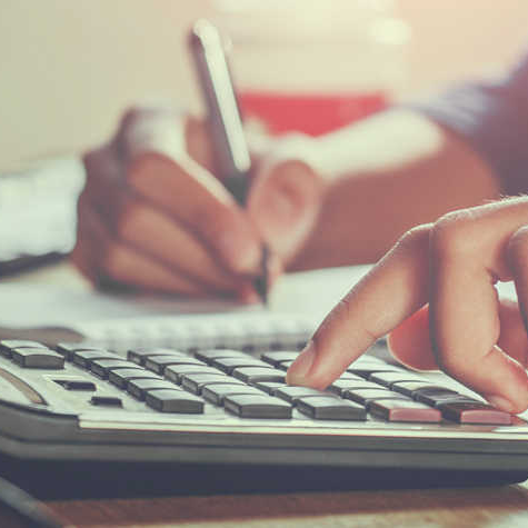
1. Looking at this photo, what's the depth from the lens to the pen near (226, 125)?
Roughly 542 mm from the viewpoint.
